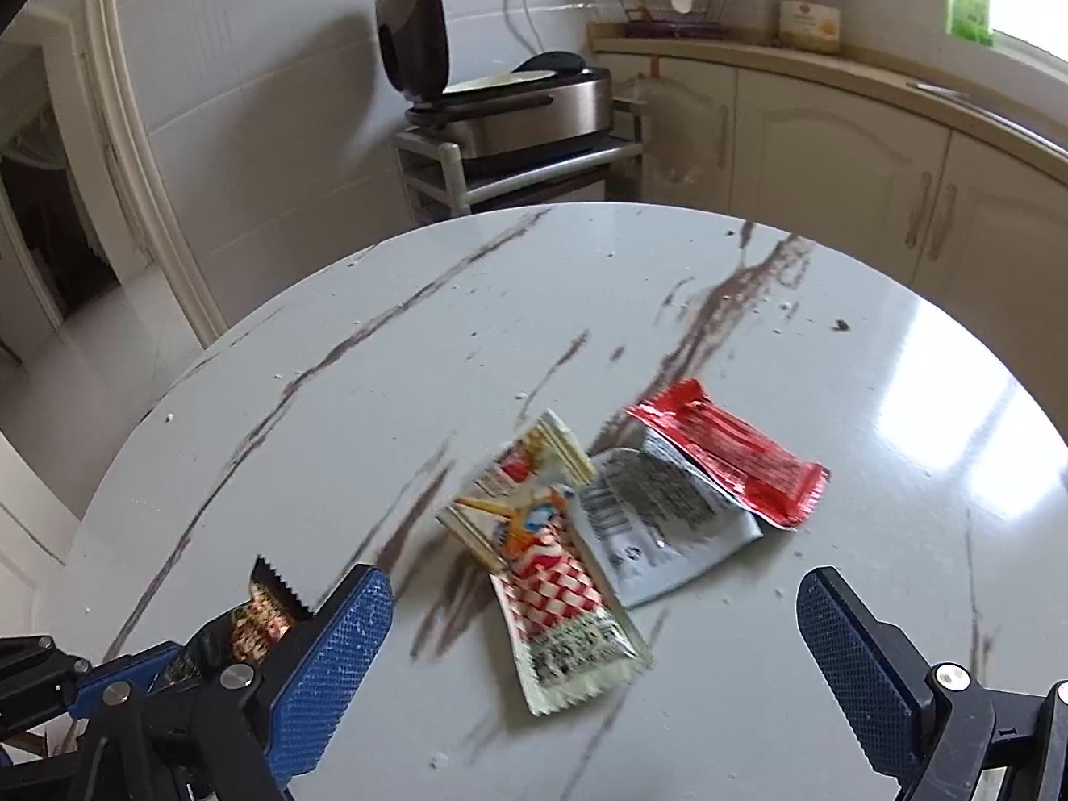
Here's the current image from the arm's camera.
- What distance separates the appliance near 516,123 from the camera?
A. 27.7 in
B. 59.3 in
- A
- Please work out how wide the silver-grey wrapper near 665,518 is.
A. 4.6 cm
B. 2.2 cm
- A
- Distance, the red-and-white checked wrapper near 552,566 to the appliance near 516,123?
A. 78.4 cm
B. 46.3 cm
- A
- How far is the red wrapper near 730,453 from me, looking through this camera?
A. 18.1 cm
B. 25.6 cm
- A
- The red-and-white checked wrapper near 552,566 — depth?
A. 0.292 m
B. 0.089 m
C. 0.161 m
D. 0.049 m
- C
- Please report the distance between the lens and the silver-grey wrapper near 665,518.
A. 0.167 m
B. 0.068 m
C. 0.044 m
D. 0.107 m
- A
